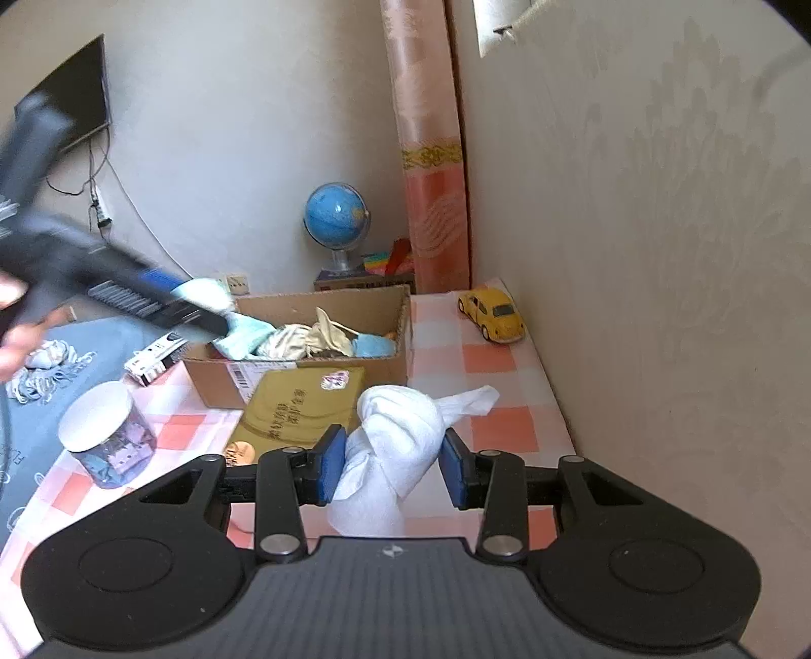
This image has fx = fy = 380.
Destination is the yellow toy car. Moving the white tissue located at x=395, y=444 there: closer to the camera or farther from the camera?
(A) closer
(B) farther
(B)
At a 2 centimeters opening, is the yellow toy car narrow enough for the gripper fingers?
(A) No
(B) Yes
(A)
The cardboard box located at x=223, y=383 stays put; if you carried the white tissue there, would you move it right or left across the image?
(A) left
(B) right
(A)
